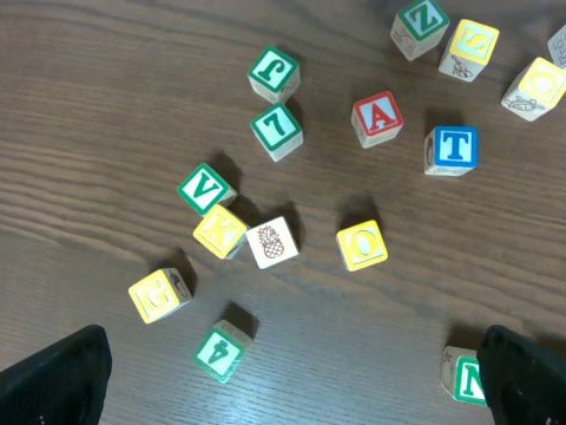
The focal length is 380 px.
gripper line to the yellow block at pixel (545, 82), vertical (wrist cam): 4 centimetres up.
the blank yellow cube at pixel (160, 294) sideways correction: 9 centimetres to the left.
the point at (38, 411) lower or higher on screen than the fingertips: Lower.
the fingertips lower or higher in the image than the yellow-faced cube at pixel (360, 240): Lower.
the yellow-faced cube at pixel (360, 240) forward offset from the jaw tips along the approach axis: 17 centimetres.
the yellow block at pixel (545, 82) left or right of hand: Right.
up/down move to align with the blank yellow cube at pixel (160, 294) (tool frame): 10 centimetres down.
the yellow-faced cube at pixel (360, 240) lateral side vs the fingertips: Right.
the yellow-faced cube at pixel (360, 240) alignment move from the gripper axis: 5 centimetres to the right, 7 centimetres down.
